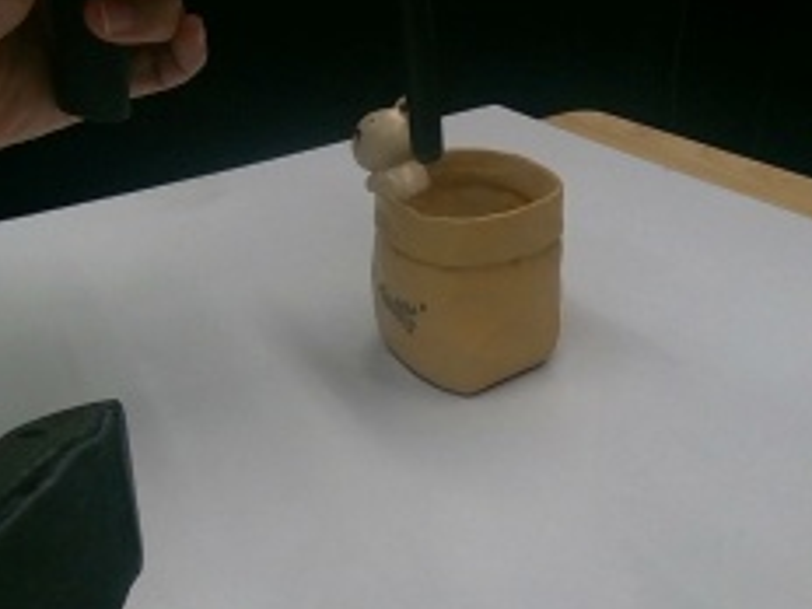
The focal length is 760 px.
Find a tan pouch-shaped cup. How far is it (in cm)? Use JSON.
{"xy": [467, 253], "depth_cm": 27.5}
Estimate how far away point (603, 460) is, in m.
0.274
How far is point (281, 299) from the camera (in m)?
0.385
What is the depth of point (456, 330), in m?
0.292
